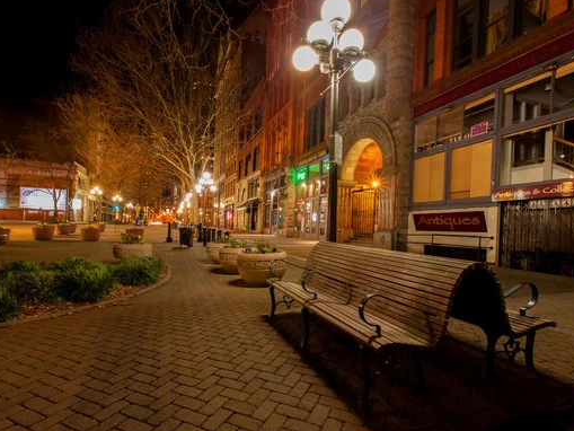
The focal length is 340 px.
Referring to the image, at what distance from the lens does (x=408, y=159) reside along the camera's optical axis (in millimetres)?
15194

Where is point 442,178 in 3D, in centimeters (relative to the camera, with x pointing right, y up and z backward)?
(630, 149, -1375)

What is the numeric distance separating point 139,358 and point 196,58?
53.2 feet

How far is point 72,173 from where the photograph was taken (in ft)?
139

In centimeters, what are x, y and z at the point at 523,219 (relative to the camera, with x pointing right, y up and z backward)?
(745, -12, -1075)

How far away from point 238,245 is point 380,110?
1109cm

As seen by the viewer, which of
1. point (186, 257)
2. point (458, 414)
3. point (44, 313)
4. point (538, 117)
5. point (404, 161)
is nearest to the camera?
point (458, 414)

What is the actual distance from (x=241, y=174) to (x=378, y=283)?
42.4 meters

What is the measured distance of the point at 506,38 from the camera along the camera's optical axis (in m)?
11.6

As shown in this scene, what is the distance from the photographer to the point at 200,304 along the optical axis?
19.5ft

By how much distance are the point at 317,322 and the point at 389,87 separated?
547 inches

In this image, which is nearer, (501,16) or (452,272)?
(452,272)

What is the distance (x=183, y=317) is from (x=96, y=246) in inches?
496

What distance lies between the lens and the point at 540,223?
10.3 m

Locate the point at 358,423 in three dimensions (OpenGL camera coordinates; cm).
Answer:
(53, -155, -251)

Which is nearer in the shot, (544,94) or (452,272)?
(452,272)

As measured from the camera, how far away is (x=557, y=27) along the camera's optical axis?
9.89 metres

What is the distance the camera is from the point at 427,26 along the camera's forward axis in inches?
597

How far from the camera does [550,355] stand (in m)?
3.85

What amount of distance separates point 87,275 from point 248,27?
60.7m

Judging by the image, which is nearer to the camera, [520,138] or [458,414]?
[458,414]

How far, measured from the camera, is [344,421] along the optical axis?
8.32 ft

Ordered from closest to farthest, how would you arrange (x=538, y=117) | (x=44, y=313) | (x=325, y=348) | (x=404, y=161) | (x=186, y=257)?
(x=325, y=348)
(x=44, y=313)
(x=538, y=117)
(x=186, y=257)
(x=404, y=161)
